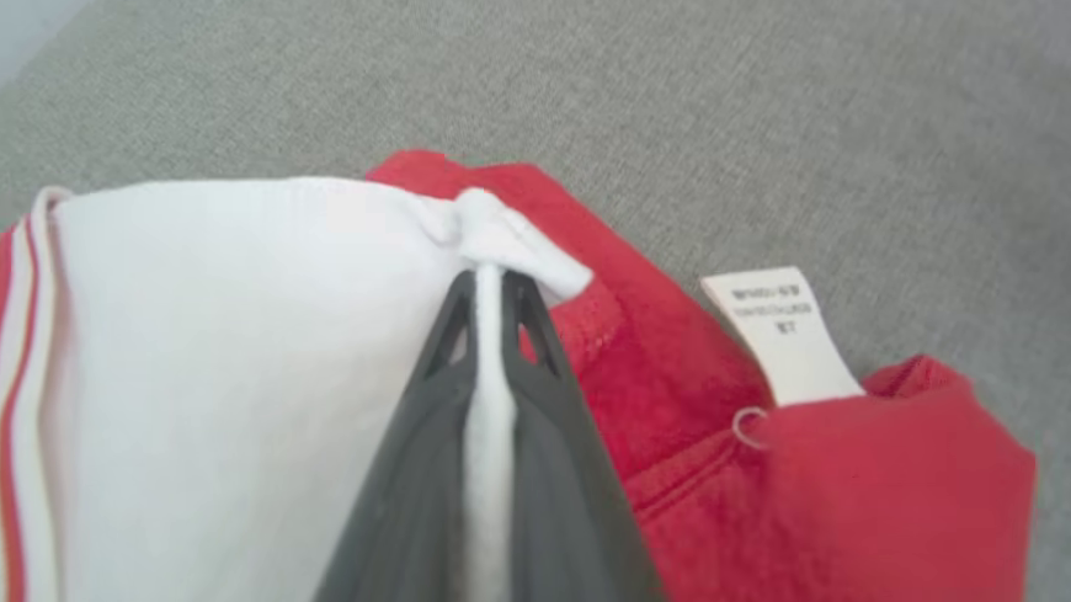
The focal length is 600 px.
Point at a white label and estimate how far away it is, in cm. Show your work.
Pixel: (765, 299)
Opposite edges: (749, 271), (814, 401)
Size in pixels = sqrt((814 - 749)^2 + (401 - 271)^2) = 145 px
True size ≈ 2.9 cm
Distance from the camera = focal length * true size / size in pixels = 600 * 2.9 / 145 = 12.0 cm
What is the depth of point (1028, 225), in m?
0.158
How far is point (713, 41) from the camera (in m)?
0.187
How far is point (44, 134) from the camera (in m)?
0.222
